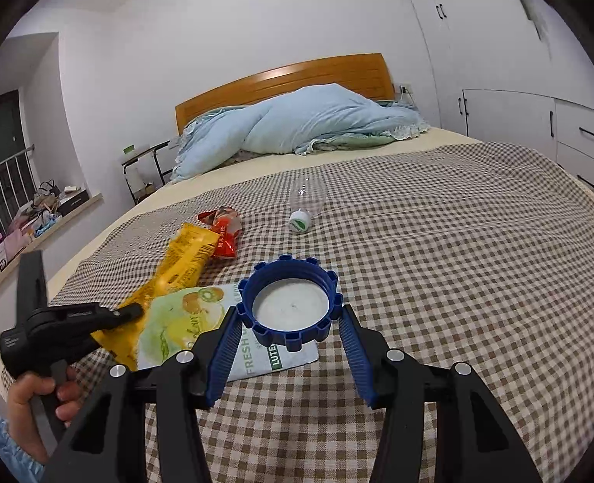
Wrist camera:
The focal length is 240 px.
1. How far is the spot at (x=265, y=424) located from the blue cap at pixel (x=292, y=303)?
My estimate is 0.097 meters.
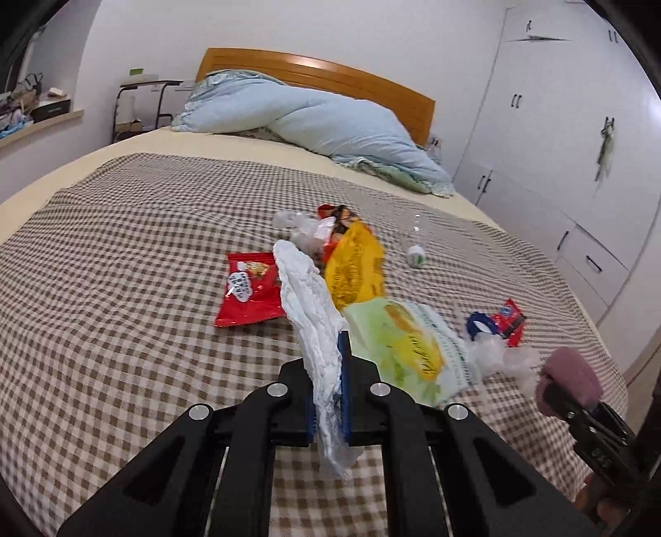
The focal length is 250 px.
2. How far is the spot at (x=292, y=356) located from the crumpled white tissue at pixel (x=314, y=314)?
My estimate is 0.105 meters.
